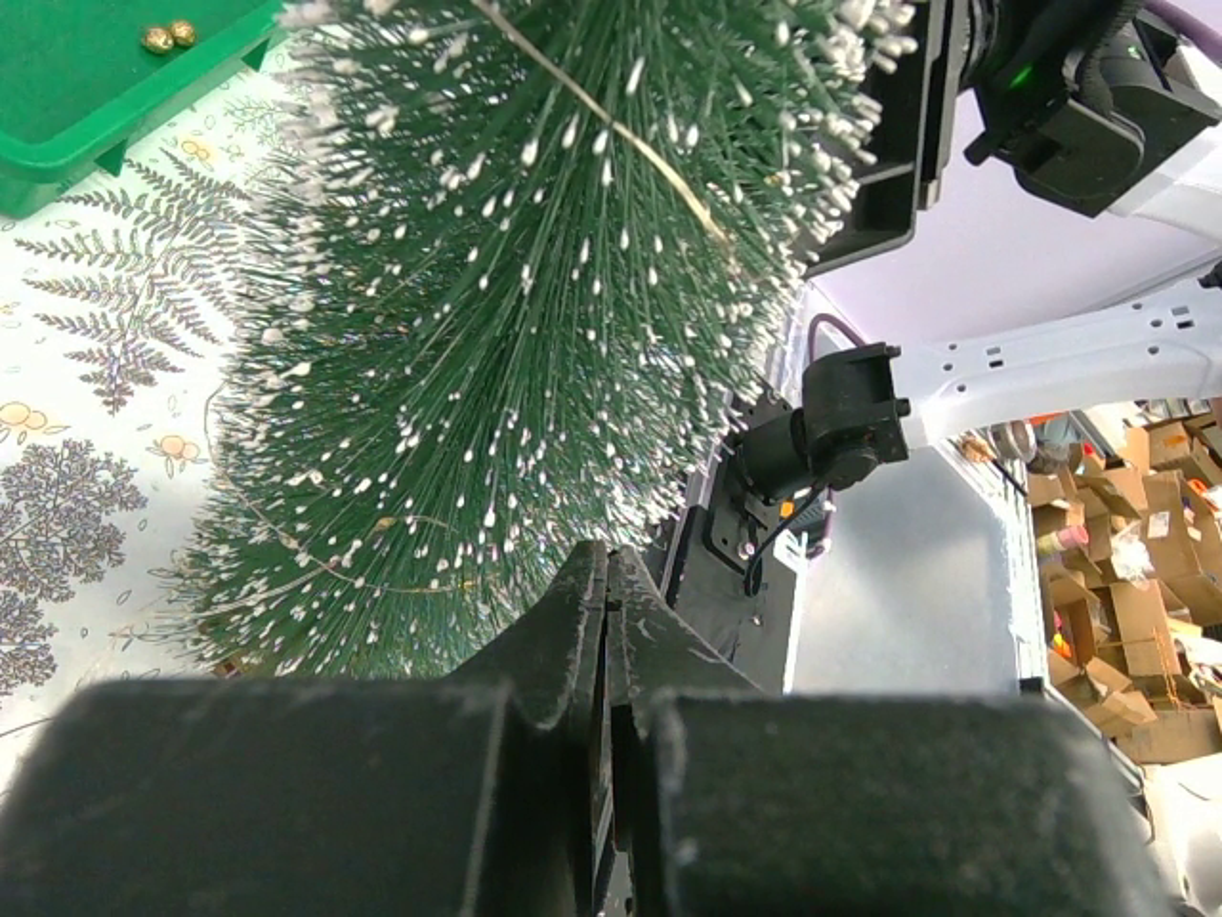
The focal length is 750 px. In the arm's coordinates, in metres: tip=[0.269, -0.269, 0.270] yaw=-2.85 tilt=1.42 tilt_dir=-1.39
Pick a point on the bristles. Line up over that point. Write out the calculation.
Bristles: at (516, 287)
Where the gripper would land: (240, 733)
Error right in the picture ~ -0.040 m (measured parallel to the ground, though from here the point appears right of the landing spot)
Error up in the picture ~ 0.029 m
Picture right, in the arm's axes = (cos(yaw), sin(yaw)) = (cos(-2.85), sin(-2.85)) = (-0.958, -0.287)
Picture up, in the arm's axes = (-sin(yaw), cos(yaw)) = (0.287, -0.958)
Move = error right * picture right + error up * picture up = -0.040 * (-0.958, -0.287) + 0.029 * (0.287, -0.958) = (0.047, -0.016) m
Goal = tip + move = (0.269, -0.269) + (0.047, -0.016) = (0.316, -0.285) m
Distance to move = sqrt(0.047**2 + (-0.016)**2) = 0.050 m
Lined up to begin with (within 0.02 m)? 0.050 >= 0.02, so no
